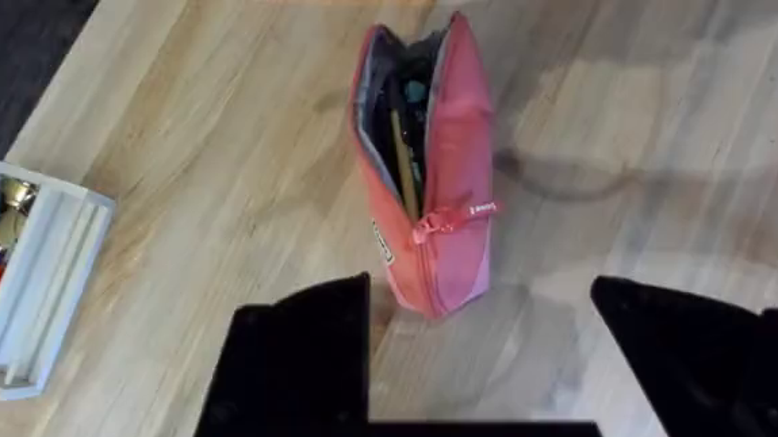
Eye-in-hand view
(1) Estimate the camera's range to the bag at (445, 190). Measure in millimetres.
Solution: Its depth is about 344 mm.
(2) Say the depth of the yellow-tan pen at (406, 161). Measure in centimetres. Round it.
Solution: That's 39 cm.
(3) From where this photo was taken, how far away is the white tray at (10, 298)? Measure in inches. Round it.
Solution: Roughly 16 in from the viewpoint.
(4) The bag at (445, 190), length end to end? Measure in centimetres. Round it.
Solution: Roughly 22 cm.
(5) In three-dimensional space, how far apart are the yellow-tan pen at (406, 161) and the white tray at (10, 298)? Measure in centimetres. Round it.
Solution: Straight line: 35 cm.
